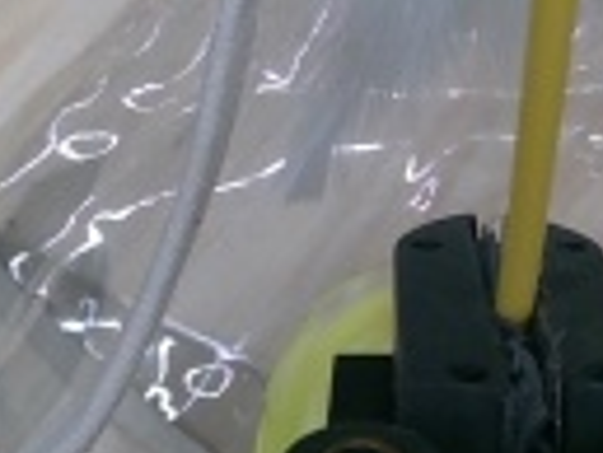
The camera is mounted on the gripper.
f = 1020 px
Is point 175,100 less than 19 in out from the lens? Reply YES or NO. YES
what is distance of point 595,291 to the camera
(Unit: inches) 4.1 in
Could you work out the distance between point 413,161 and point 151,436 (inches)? 4.4 in
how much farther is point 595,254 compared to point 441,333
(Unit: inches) 1.0 in
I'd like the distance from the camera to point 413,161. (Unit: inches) 11.8 in
